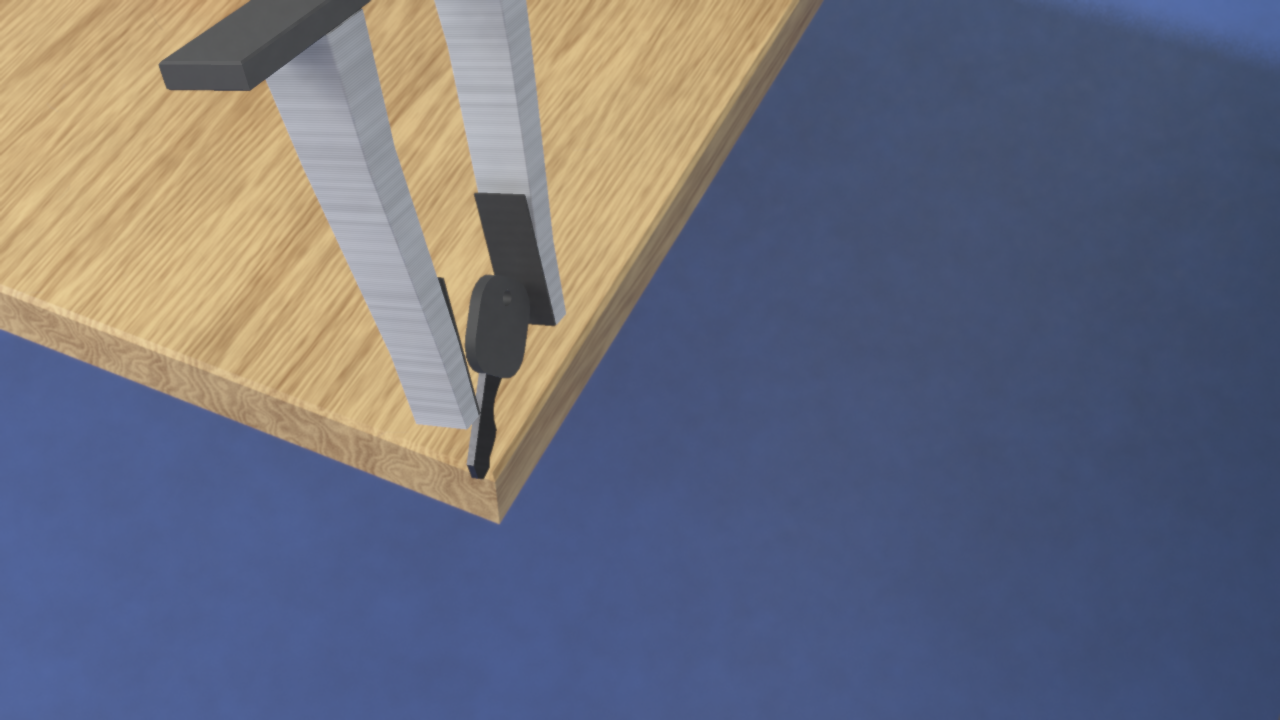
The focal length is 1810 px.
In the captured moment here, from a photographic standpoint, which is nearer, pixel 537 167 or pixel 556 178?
pixel 537 167

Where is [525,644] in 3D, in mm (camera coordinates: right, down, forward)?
(-85, 212, 1349)

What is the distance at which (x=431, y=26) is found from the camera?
0.775 metres

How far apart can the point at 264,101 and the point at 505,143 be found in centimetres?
33.9

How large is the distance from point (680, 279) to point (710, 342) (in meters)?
0.076

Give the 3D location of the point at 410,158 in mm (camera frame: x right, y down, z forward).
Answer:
(-92, -80, 723)

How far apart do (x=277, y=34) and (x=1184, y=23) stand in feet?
5.264

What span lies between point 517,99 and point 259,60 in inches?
3.88

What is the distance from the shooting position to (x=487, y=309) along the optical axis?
0.434 m

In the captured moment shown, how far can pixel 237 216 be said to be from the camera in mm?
703

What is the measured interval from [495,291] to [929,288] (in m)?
1.175

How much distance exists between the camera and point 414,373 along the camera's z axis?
41.4cm

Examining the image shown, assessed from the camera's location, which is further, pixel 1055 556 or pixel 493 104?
pixel 1055 556

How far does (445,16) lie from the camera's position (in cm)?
42.4

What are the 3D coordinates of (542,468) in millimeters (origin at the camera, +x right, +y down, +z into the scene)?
(-78, 87, 1453)

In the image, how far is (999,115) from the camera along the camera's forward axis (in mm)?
1717

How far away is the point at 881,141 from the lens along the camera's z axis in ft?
5.558

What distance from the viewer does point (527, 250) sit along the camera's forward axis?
0.444 meters

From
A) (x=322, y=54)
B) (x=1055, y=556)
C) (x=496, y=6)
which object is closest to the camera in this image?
(x=322, y=54)

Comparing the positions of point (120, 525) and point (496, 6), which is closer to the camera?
point (496, 6)

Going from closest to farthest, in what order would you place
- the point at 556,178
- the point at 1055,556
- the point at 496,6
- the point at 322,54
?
the point at 322,54 < the point at 496,6 < the point at 556,178 < the point at 1055,556

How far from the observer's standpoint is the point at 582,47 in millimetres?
766

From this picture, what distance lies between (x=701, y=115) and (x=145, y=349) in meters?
0.239
